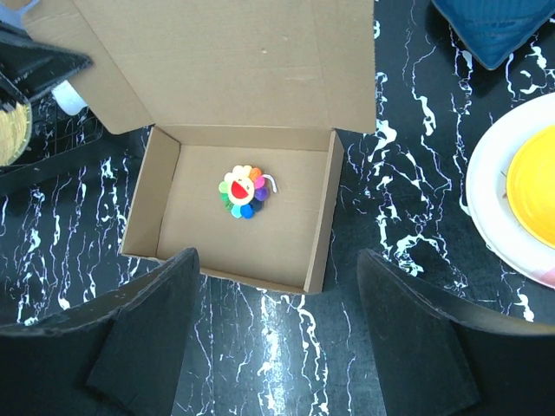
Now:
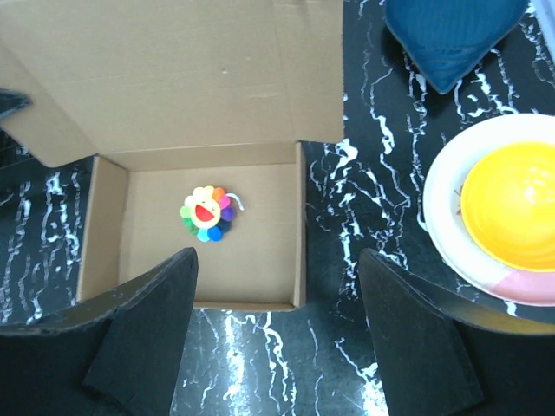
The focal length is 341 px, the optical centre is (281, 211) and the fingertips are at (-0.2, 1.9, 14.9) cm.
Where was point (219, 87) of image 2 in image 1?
[259, 67]
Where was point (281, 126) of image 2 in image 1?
[315, 112]
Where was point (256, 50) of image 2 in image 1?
[293, 30]
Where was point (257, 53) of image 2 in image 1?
[294, 33]
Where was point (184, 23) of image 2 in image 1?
[228, 1]
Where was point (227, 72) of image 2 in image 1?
[266, 52]
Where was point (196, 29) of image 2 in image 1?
[238, 7]
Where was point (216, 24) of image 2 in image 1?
[257, 2]
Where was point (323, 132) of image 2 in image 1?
[356, 120]
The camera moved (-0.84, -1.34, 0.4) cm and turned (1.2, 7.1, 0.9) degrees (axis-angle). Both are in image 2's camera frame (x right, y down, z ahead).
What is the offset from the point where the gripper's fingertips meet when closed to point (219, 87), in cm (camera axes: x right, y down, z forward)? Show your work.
Match in image 1: (259, 67)
Lens distortion: small, but the point shifts too little to triangulate reliably
Estimated depth ≈ 32.0 cm
Right of the camera = (x − centre x) × depth ÷ focal length = (219 − 281) × 32.0 ÷ 341 = -5.8 cm
Down from the camera = (y − centre y) × depth ÷ focal length = (87 − 211) × 32.0 ÷ 341 = -11.6 cm
Offset = (right, down, depth) − fingertips = (-5.8, -11.6, 32.0) − (-0.2, 1.9, 14.9) = (-5.6, -13.5, 17.1) cm
Is that point where the fingertips would close? no
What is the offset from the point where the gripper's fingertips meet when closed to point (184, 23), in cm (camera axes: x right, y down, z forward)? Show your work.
Match in image 1: (228, 1)
Lens distortion: too large to triangulate
Estimated depth ≈ 26.6 cm
Right of the camera ≈ -7.7 cm
Down from the camera ≈ -14.9 cm
Offset = (right, down, depth) − fingertips = (-7.7, -14.9, 26.6) − (-0.2, 1.9, 14.9) = (-7.5, -16.8, 11.7) cm
Is that point where the fingertips would close? no
